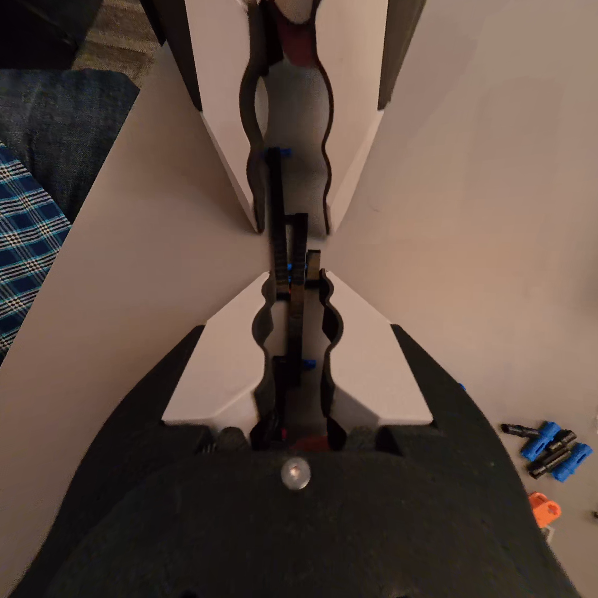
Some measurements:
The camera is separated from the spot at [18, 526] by 130 mm.
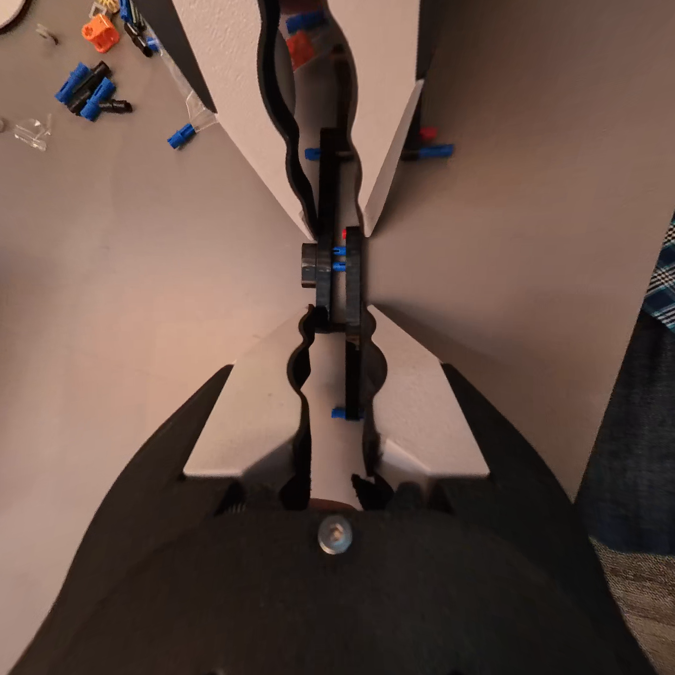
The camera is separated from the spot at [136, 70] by 154 mm.
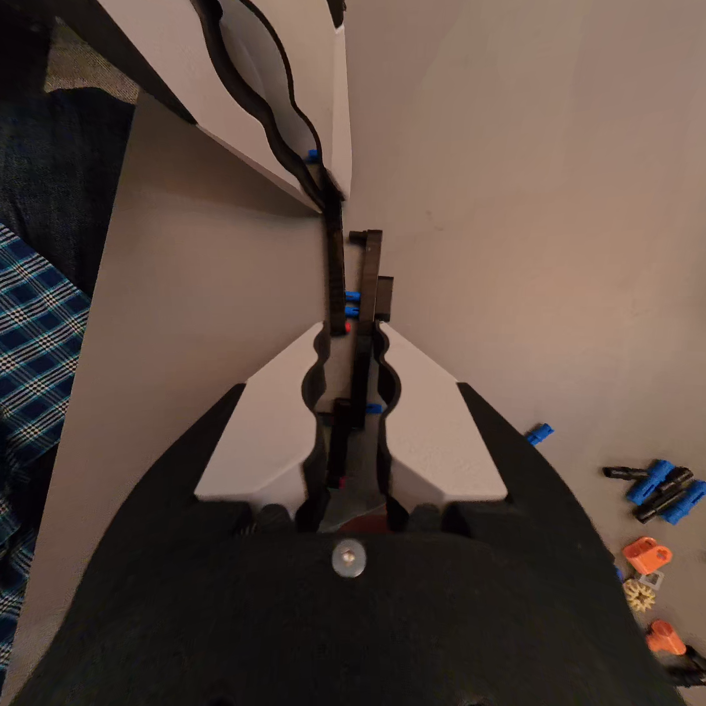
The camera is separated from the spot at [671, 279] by 145 mm.
